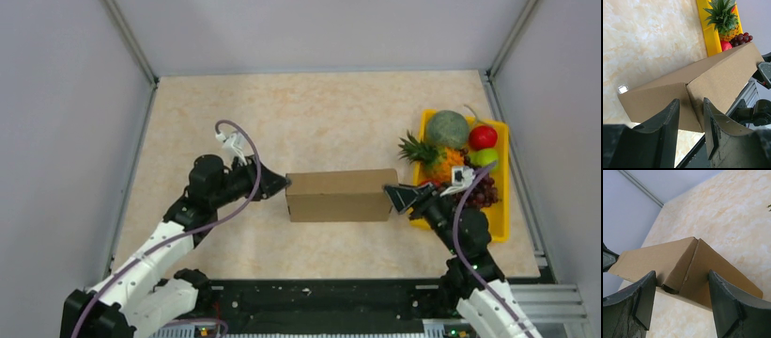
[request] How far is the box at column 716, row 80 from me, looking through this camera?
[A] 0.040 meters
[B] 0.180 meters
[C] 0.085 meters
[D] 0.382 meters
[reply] B
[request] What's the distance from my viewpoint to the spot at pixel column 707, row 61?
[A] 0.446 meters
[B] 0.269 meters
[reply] B
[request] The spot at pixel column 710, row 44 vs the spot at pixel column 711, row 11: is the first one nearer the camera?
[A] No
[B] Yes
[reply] A
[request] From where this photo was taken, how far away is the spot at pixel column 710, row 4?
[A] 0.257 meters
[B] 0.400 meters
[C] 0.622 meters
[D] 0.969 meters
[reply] B
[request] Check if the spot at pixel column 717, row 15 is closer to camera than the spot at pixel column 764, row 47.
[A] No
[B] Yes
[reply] B
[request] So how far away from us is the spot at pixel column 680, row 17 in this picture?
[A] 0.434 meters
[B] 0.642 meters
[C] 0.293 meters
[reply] A
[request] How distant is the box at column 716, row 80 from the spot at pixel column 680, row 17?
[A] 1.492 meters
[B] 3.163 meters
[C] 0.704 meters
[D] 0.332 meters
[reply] D
